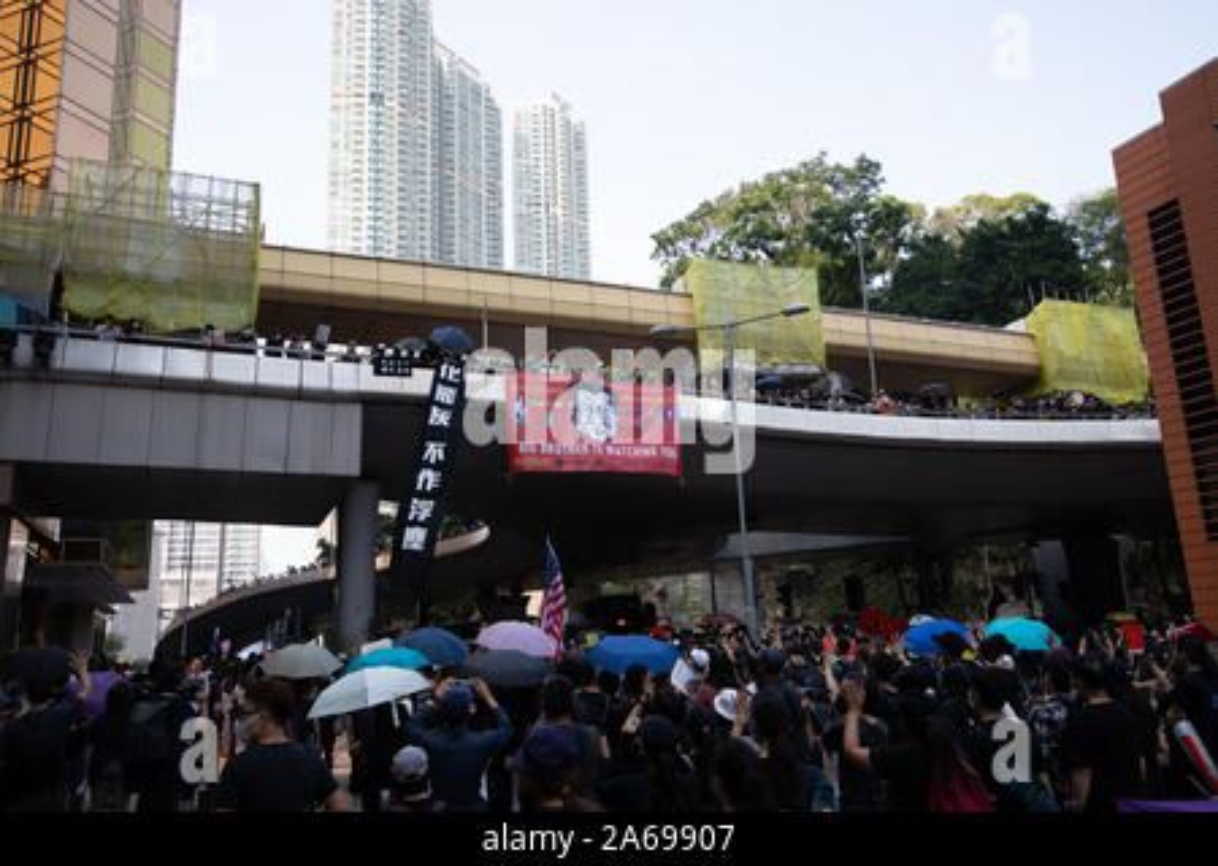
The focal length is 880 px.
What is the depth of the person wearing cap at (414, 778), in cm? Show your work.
Edges: (413, 744), (413, 811)
Physical size ≈ 33.3 cm
Size in pixels = 811 − 744 = 67 px
Distance = focal length × physical size / size in pixels = 880 × 33.3 / 67 = 437.4 cm
